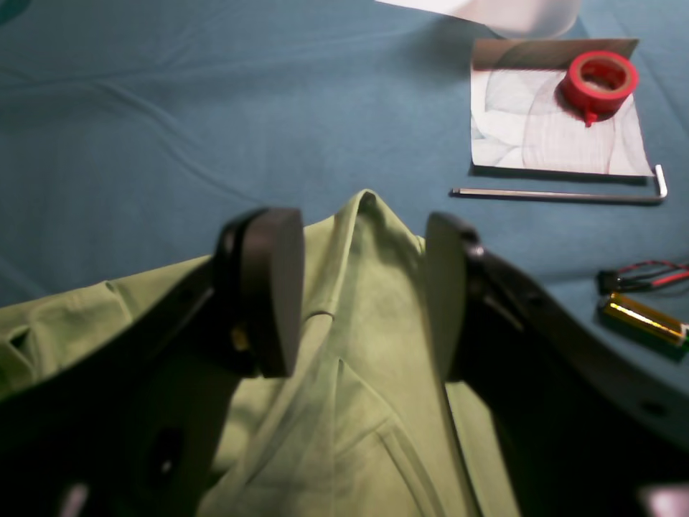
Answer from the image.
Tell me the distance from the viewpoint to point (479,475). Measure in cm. 17.9 centimeters.
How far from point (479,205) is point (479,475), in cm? Approximately 14.6 centimeters.
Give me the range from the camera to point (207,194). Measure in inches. It's about 10.0 inches away.
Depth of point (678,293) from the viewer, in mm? Close to 205 millimeters.
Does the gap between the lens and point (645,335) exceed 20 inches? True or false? False.
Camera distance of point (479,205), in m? It's 0.235 meters away.
